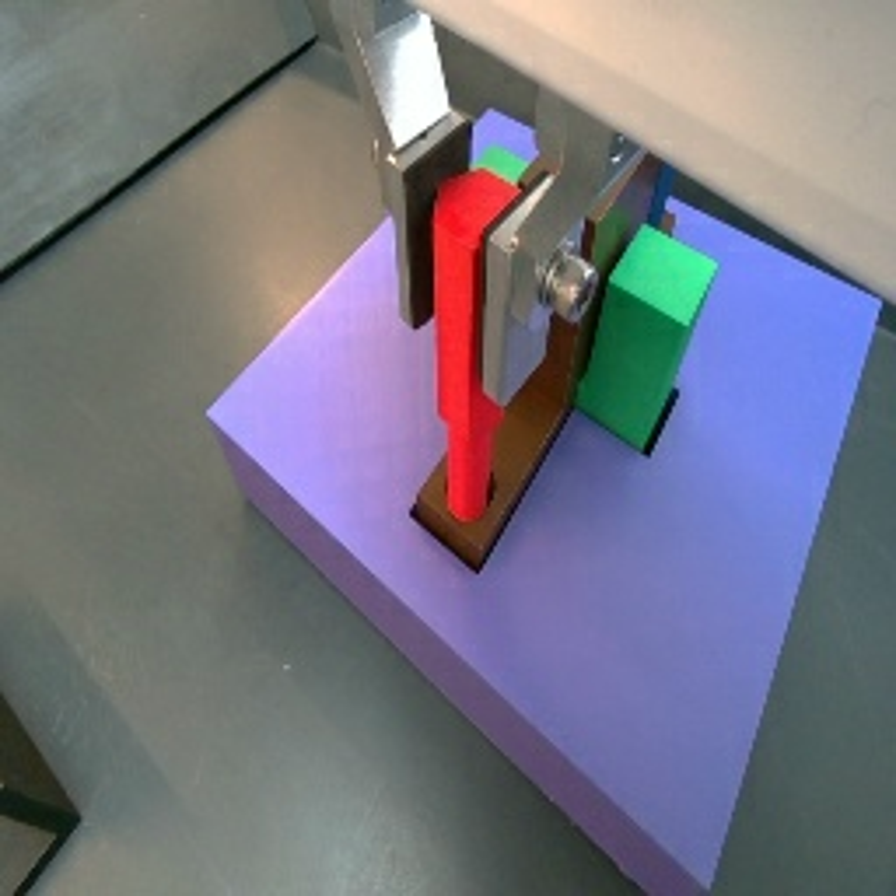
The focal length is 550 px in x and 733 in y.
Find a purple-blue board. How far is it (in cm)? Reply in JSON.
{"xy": [621, 638], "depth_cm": 19.2}
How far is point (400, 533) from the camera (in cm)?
21.3
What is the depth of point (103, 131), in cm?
39.7
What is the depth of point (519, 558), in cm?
20.7
